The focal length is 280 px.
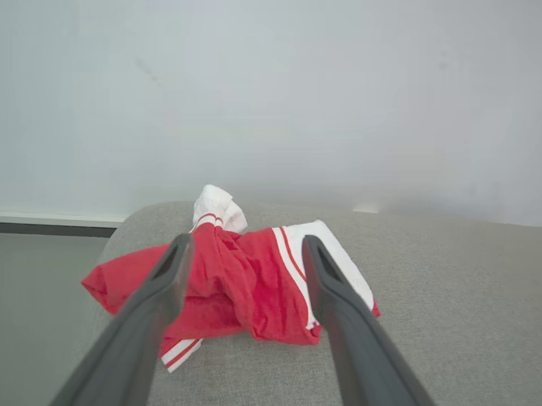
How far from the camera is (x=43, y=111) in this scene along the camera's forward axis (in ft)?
1.413

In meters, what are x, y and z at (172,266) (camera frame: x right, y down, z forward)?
(-0.032, 0.021, 0.086)

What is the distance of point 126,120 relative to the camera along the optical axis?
474mm

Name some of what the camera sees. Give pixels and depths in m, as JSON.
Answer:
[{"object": "grey seat", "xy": [457, 316], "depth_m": 0.304}]

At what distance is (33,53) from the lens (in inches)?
14.57

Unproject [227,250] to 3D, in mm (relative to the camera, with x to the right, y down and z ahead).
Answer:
(-32, 35, 198)

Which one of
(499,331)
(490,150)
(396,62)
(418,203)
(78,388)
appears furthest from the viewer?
(418,203)

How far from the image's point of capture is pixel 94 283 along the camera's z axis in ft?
0.646

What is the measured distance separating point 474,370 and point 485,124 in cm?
57.5

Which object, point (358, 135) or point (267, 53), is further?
point (358, 135)

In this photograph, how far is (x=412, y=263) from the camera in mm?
355

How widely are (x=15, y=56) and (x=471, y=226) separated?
76.1 cm

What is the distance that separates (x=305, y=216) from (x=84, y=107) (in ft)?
1.355

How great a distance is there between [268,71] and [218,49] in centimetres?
9.0

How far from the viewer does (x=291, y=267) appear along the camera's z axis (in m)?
0.227

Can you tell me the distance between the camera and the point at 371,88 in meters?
0.521

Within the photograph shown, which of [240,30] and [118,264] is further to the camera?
[240,30]

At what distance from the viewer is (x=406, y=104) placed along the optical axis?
558 mm
